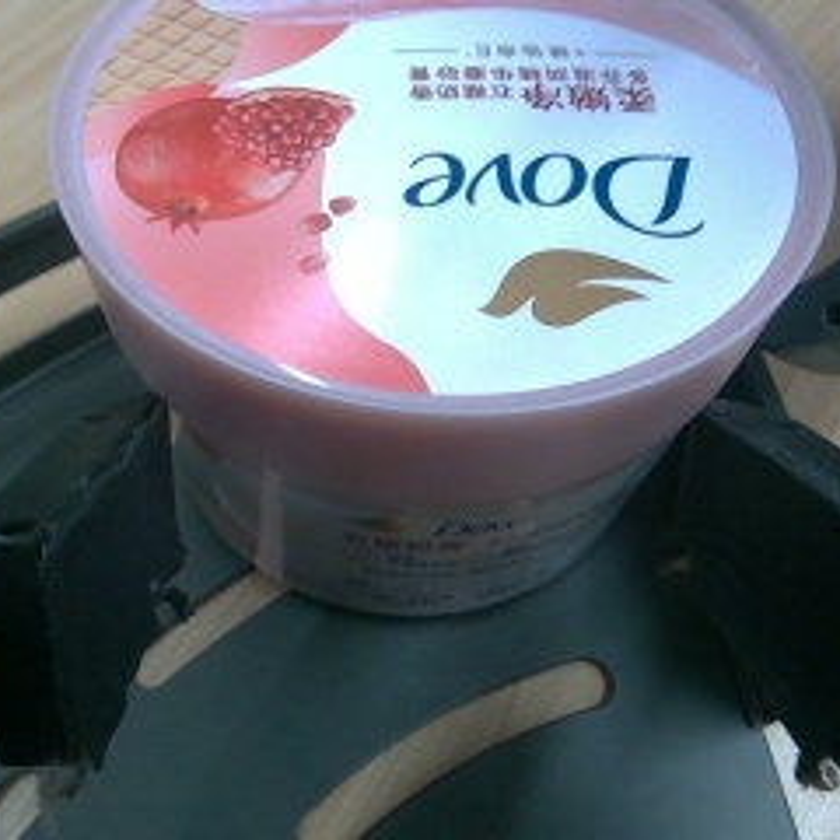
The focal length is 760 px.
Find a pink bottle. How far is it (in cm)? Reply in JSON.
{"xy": [446, 236], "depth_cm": 7.4}
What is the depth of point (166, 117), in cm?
8.2
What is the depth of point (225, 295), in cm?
7.1
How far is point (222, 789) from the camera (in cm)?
12.1
